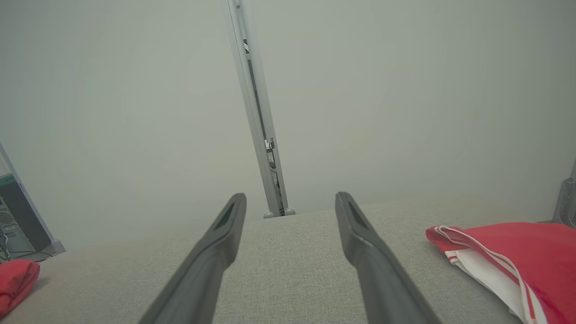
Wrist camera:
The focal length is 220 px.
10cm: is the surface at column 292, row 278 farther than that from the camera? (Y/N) Y
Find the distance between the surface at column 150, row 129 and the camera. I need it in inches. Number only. 28.8
